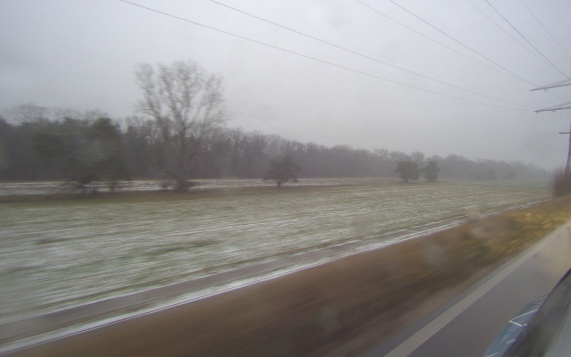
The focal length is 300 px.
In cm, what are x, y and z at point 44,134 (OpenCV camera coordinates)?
(-3047, -499, 3794)

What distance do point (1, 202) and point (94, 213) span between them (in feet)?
56.7

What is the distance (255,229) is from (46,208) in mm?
25587

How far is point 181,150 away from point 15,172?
5294 centimetres

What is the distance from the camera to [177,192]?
53.7 meters

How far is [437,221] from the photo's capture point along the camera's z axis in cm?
2755

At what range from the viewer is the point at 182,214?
101 feet

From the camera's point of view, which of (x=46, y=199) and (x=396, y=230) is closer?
(x=396, y=230)

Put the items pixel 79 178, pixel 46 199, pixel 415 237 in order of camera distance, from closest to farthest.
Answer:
pixel 415 237 → pixel 46 199 → pixel 79 178

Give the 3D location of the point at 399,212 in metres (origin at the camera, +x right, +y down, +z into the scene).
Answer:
(14.09, 4.27, 35.36)

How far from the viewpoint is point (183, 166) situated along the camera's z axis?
55937 millimetres

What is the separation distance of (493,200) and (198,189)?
55119mm

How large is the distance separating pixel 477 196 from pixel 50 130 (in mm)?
73500

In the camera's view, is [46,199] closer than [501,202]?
Yes

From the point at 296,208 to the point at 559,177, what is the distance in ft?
103

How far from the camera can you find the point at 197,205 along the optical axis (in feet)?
125

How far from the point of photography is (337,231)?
2351cm

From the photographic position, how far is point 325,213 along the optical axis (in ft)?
108

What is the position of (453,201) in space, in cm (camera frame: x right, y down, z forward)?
(2795, 419, 4789)

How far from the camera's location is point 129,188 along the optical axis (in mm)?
58526

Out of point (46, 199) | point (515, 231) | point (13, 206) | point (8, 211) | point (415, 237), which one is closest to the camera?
point (515, 231)

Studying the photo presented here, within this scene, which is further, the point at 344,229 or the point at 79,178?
the point at 79,178

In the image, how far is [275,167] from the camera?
73.3 metres
